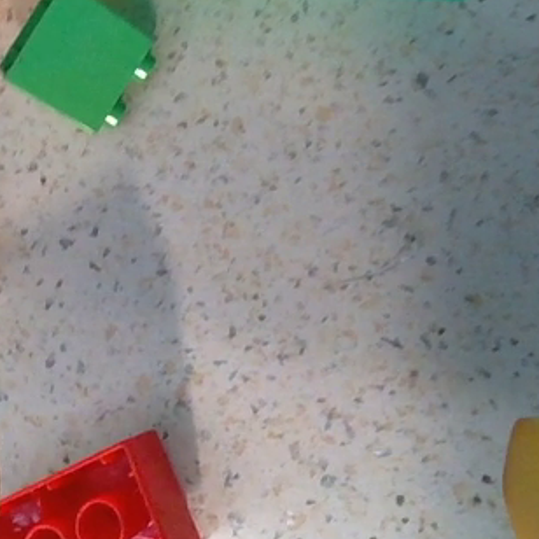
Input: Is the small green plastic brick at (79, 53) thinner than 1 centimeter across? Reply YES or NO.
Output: NO
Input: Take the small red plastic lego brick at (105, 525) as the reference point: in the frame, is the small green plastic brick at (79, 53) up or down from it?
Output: up
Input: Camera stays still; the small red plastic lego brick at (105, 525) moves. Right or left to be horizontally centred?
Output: right
